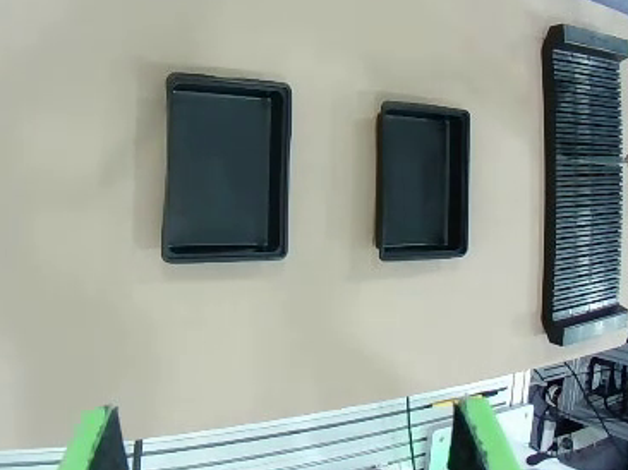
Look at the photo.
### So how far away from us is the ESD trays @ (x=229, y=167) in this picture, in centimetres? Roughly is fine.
About 66cm.

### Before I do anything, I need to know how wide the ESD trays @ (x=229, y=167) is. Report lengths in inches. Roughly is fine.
It measures about 5in.

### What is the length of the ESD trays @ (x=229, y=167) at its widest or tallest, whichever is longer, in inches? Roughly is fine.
Around 7in long.

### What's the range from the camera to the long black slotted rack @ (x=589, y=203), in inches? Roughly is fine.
Maybe 35in.

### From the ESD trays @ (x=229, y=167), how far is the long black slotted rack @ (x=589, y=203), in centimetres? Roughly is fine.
Somewhere around 58cm.

